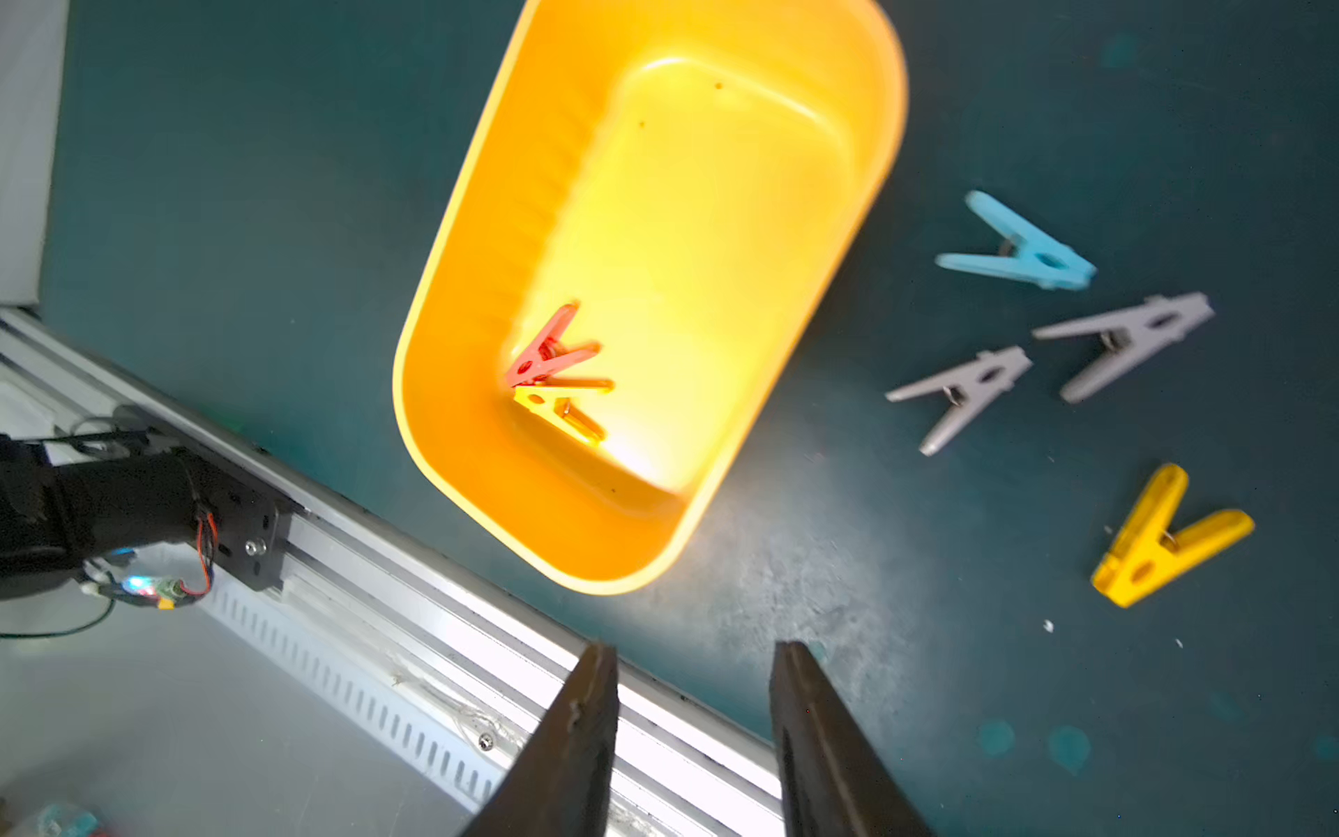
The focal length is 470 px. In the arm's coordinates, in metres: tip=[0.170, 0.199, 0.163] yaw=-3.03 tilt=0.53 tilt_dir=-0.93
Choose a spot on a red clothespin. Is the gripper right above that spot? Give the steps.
Red clothespin: at (547, 356)
Where the gripper would land: (768, 517)
Offset right in the image ≈ -0.127 m
Offset up in the image ≈ 0.081 m
Image right, in the arm's axes = (cos(yaw), sin(yaw)) = (cos(-3.03), sin(-3.03)) = (-0.994, -0.111)
Image up, in the arm's axes = (-sin(yaw), cos(yaw)) = (0.111, -0.994)
Move = offset right × image right + offset up × image up = -0.127 × (-0.994, -0.111) + 0.081 × (0.111, -0.994) = (0.135, -0.066) m
Goal = tip + move = (0.170, 0.199) + (0.135, -0.066) = (0.305, 0.133) m
Length of the move = √(0.135² + (-0.066)²) = 0.150 m
Lined up (within 0.02 m)? 0.150 ≥ 0.02, so no
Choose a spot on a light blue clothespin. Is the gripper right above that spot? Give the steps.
Light blue clothespin: at (1021, 254)
Where the gripper would land: (768, 517)
Offset right in the image ≈ 0.111 m
Offset up in the image ≈ 0.116 m
Image right, in the arm's axes = (cos(yaw), sin(yaw)) = (cos(-3.03), sin(-3.03)) = (-0.994, -0.111)
Image up, in the arm's axes = (-sin(yaw), cos(yaw)) = (0.111, -0.994)
Move = offset right × image right + offset up × image up = 0.111 × (-0.994, -0.111) + 0.116 × (0.111, -0.994) = (-0.097, -0.128) m
Goal = tip + move = (0.170, 0.199) + (-0.097, -0.128) = (0.073, 0.071) m
Length of the move = √((-0.097)² + (-0.128)²) = 0.161 m
Lined up (within 0.02 m)? 0.161 ≥ 0.02, so no
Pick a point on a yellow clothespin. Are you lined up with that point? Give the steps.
Yellow clothespin: at (563, 413)
Where the gripper would land: (768, 517)
Offset right in the image ≈ -0.117 m
Offset up in the image ≈ 0.049 m
Image right, in the arm's axes = (cos(yaw), sin(yaw)) = (cos(-3.03), sin(-3.03)) = (-0.994, -0.111)
Image up, in the arm's axes = (-sin(yaw), cos(yaw)) = (0.111, -0.994)
Move = offset right × image right + offset up × image up = -0.117 × (-0.994, -0.111) + 0.049 × (0.111, -0.994) = (0.122, -0.036) m
Goal = tip + move = (0.170, 0.199) + (0.122, -0.036) = (0.292, 0.163) m
Length of the move = √(0.122² + (-0.036)²) = 0.127 m
Lined up (within 0.02 m)? 0.127 ≥ 0.02, so no
